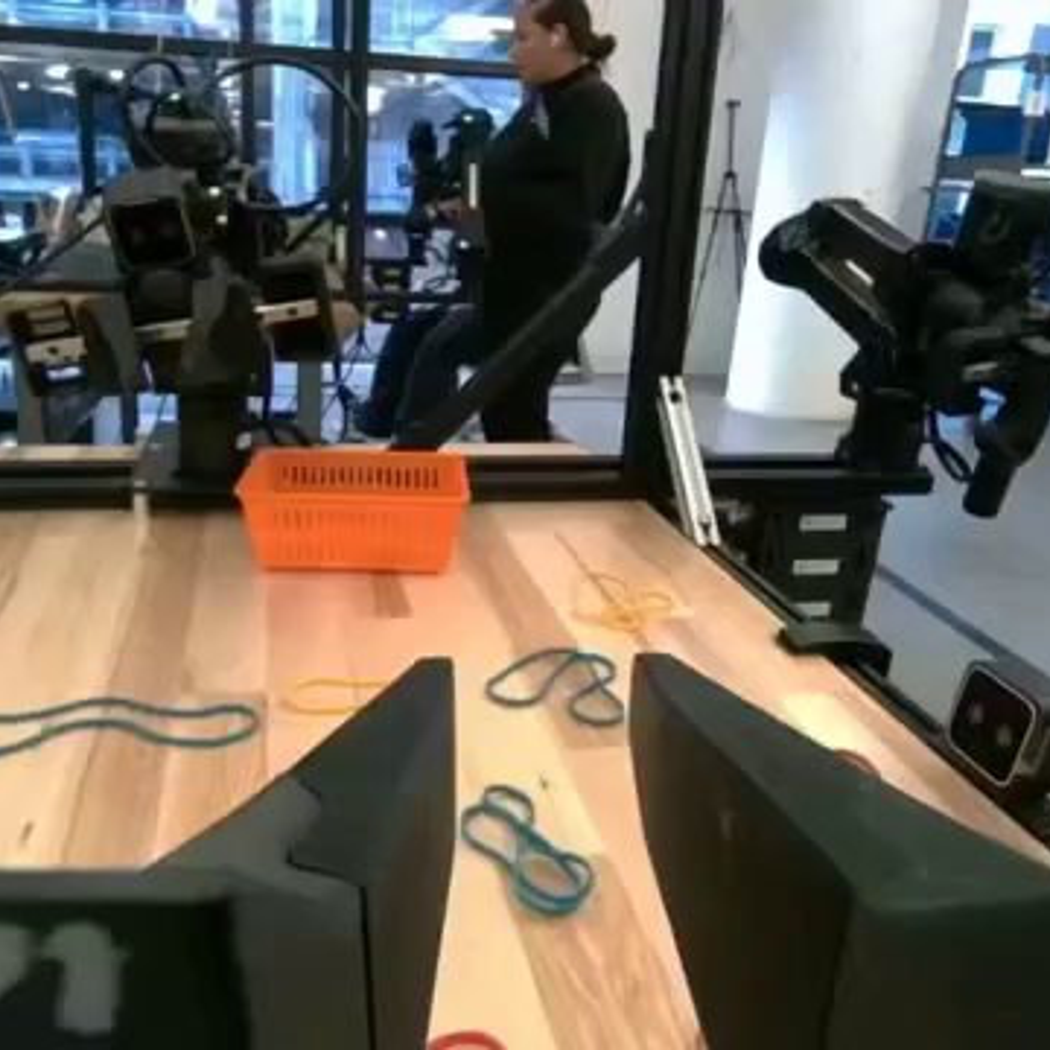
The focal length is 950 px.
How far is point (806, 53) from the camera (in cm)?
370.0
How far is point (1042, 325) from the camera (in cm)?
78.9
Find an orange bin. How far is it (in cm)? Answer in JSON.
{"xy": [354, 511], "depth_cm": 62.0}
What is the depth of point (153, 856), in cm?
36.5
